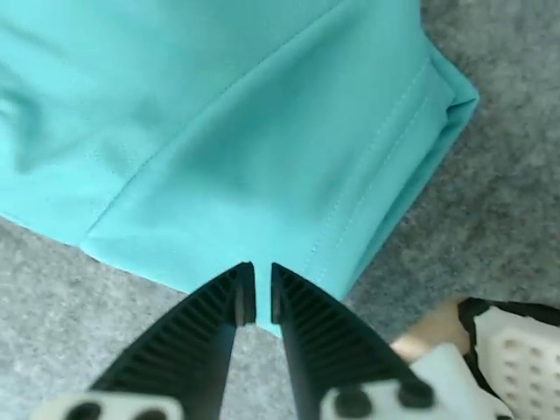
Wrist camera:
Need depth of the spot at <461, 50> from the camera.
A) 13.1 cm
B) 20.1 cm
A)
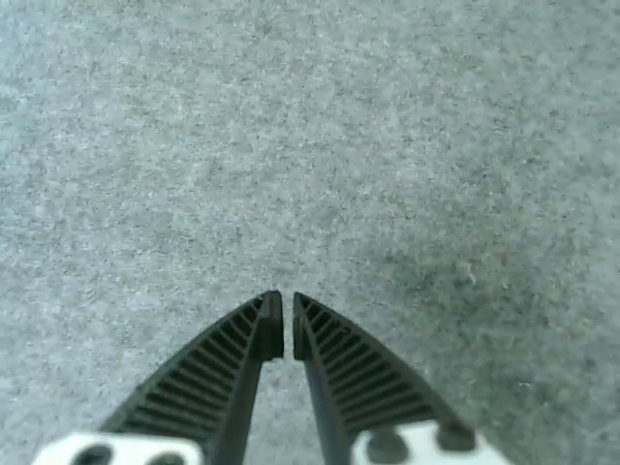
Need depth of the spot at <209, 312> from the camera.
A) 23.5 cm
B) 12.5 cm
A)
